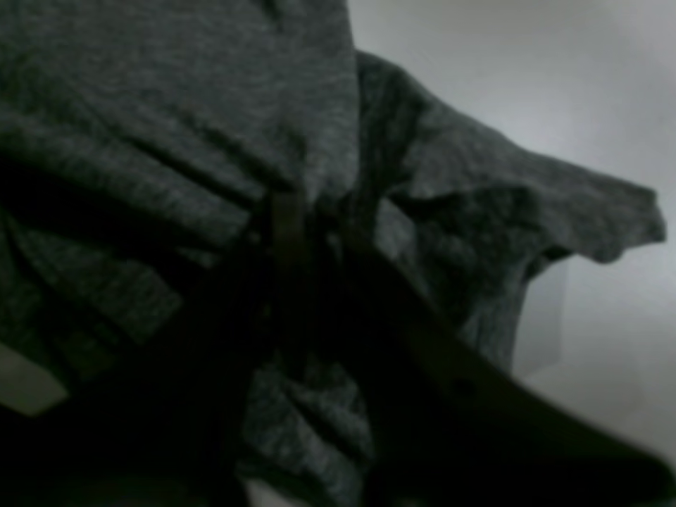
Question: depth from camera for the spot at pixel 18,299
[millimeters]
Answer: 123

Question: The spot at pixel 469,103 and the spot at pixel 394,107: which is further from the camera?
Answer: spot at pixel 469,103

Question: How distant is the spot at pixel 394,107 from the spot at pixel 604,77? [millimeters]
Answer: 107

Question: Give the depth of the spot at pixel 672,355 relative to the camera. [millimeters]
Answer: 164

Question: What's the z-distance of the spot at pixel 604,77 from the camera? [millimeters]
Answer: 181

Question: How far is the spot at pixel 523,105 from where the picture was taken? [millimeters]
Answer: 175

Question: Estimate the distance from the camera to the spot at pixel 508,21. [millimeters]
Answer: 181

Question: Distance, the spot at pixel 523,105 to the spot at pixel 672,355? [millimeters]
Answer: 119

